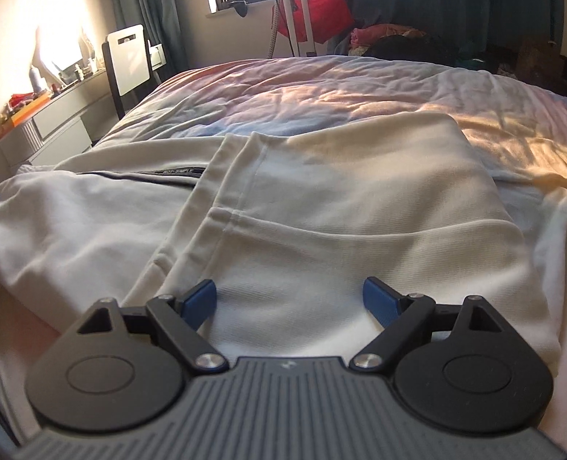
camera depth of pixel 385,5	103.1 centimetres.
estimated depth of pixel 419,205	17.3 centimetres.
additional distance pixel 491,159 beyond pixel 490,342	18.5 centimetres.
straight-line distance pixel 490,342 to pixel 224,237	14.9 centimetres.
